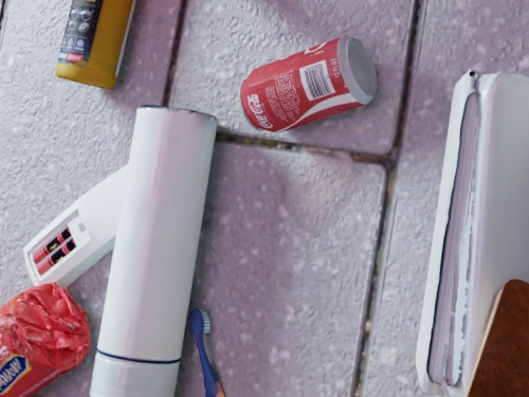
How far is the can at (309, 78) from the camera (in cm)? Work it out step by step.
Endpoints: (243, 109), (374, 64)
Physical size ≈ 10.4 cm
Size in the image = sqrt((374 - 243)^2 + (109 - 64)^2) = 139 px
Focal length ≈ 970 px
Depth = focal length * physical size / size in the image = 970 * 10.4 / 139 = 72.6 cm
